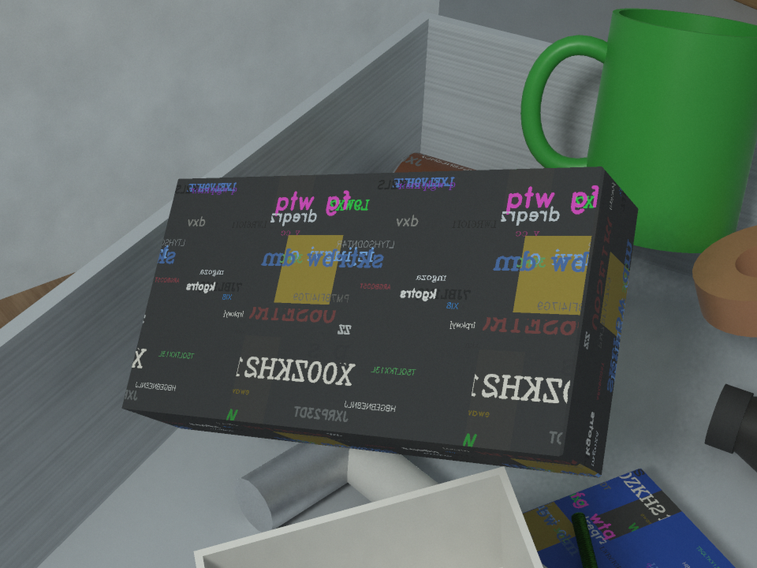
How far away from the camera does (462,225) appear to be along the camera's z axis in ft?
1.268

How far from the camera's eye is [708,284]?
1.747 feet

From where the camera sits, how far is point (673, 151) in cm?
54.3

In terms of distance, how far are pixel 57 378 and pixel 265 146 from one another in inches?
6.09

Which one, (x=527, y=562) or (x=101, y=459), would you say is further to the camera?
(x=101, y=459)

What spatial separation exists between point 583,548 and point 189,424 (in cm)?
16.6

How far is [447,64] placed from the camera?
0.688m

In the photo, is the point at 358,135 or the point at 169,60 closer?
the point at 358,135

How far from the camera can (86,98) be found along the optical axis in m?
0.813

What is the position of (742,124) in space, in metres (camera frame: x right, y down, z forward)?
(0.168, -0.074, 0.544)

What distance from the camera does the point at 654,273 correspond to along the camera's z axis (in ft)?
2.243

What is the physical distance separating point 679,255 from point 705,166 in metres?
0.141

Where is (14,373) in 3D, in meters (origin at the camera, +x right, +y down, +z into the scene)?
(-0.136, 0.034, 0.440)

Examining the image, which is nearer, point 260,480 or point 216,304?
point 216,304

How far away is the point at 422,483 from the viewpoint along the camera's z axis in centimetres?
50.6

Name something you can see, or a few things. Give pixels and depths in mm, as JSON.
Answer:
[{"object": "box", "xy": [394, 313], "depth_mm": 389}, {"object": "mug", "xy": [665, 120], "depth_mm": 540}]

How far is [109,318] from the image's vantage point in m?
0.484
